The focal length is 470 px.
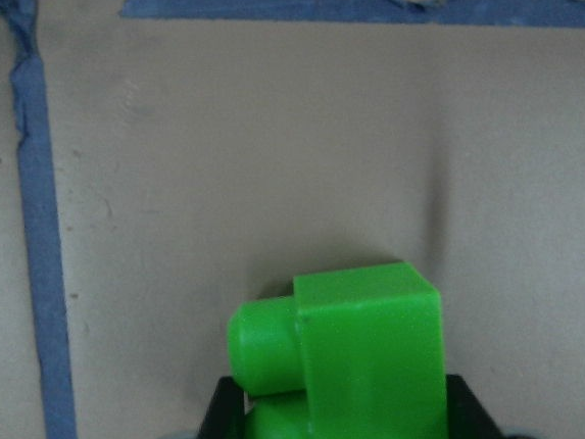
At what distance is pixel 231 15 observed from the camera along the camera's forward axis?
5.50 inches

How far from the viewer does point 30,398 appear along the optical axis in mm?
160

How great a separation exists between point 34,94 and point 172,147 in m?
0.042

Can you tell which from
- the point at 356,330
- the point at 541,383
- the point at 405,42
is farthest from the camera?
the point at 541,383

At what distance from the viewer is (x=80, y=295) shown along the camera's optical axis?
0.153 metres

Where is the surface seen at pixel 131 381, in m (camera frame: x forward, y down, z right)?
(0.159, 0.054, -0.054)

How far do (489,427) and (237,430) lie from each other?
68 millimetres

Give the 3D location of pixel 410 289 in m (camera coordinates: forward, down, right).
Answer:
(0.127, 0.019, 0.032)

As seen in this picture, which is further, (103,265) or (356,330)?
(103,265)

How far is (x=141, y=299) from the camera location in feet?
0.506

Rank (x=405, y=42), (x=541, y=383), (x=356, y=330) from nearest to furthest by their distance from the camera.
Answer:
(x=356, y=330) < (x=405, y=42) < (x=541, y=383)

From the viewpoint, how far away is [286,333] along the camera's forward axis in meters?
0.133

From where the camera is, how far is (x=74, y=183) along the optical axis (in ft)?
0.482

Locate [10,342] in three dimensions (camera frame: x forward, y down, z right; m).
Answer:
(0.156, 0.040, -0.092)

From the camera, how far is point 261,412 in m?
0.136

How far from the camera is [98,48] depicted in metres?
0.140

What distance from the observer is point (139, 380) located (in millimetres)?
159

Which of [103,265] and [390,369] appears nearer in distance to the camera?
[390,369]

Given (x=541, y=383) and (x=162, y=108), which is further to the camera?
(x=541, y=383)

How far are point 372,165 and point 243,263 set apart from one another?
0.052m

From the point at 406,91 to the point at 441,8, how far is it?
0.026 metres

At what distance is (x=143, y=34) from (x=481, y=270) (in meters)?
0.129

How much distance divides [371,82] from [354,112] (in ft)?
0.034
